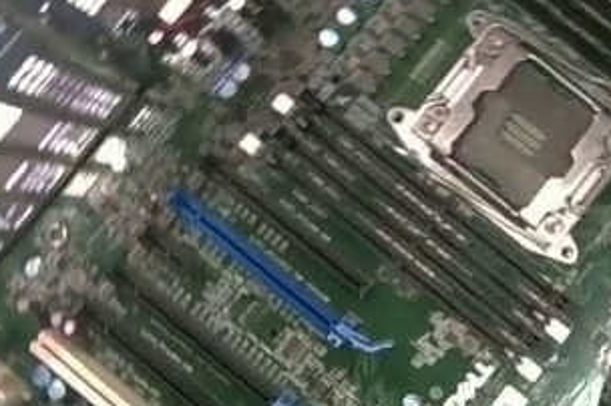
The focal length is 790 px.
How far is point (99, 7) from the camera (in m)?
0.315
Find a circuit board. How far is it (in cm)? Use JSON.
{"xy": [288, 298], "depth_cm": 33.7}
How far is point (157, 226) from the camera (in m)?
0.347
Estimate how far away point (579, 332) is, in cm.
34.4
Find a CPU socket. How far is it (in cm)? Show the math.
Location: (525, 131)
Edge pixels: (449, 74), (600, 191)
Size in the image = √((600 − 449)² + (191 − 74)²) = 191 px
True size ≈ 8.3 cm
Depth = focal length × true size ÷ size in the image = 790 × 8.3 ÷ 191 = 34.3 cm
